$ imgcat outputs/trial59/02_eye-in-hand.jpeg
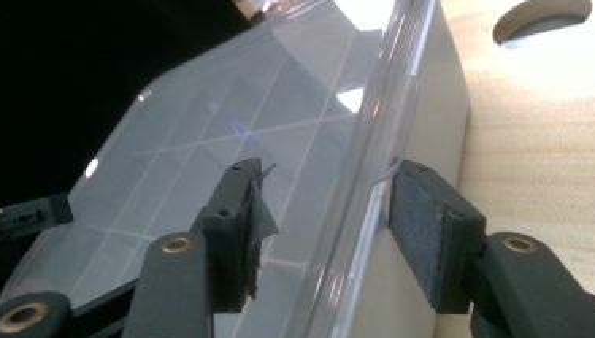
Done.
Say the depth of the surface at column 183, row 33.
~1.017 m
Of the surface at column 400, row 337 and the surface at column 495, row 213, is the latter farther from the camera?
yep
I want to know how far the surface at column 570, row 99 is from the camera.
~0.175 m
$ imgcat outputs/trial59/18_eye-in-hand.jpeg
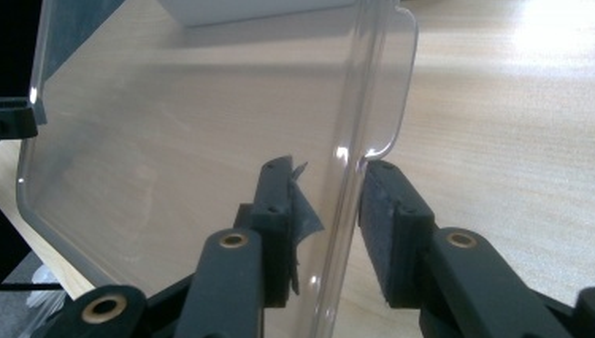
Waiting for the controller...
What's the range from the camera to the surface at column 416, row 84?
~0.179 m
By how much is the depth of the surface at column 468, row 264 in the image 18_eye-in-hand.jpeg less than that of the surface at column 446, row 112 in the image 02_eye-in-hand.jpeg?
0.109 m
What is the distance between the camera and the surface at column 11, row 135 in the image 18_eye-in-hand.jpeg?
~0.265 m
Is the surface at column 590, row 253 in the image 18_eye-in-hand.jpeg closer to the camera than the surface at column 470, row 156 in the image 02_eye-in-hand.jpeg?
yep
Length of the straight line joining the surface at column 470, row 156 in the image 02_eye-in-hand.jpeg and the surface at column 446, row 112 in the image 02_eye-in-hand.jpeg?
~0.037 m
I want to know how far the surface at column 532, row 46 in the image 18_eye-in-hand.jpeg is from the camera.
~0.160 m
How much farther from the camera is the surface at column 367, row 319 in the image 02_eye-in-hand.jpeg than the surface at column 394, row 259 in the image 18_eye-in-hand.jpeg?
0.034 m
